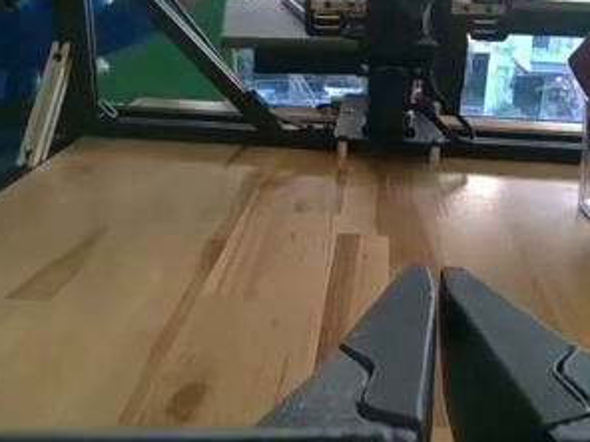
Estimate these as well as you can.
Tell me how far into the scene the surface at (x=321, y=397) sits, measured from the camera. approximately 2.5 inches
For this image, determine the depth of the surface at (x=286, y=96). approximately 34.3 inches
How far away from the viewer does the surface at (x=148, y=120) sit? approximately 30.8 inches
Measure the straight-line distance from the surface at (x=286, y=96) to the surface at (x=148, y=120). approximately 7.4 inches
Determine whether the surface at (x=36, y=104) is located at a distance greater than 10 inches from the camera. yep
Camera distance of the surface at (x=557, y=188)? approximately 25.1 inches
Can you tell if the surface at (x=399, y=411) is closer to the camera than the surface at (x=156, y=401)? yep
